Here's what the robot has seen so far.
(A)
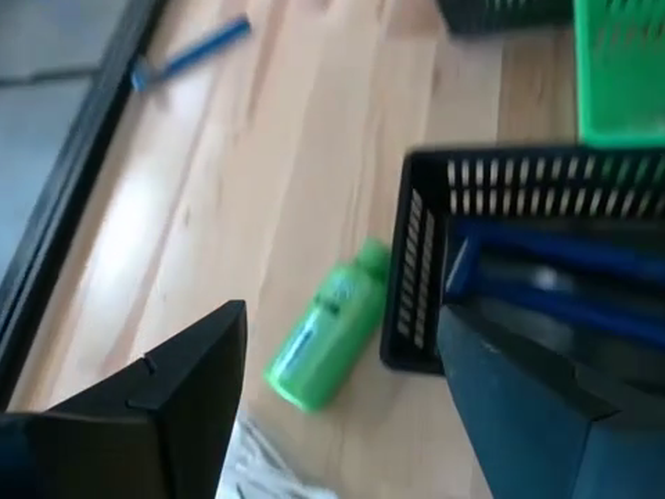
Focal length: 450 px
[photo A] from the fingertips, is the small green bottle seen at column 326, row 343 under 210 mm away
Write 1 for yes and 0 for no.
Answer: 1
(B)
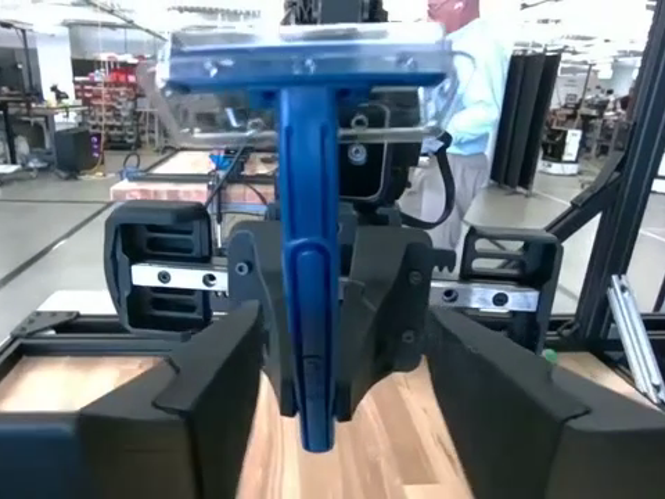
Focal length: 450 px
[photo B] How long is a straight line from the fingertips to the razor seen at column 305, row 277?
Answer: 30 mm
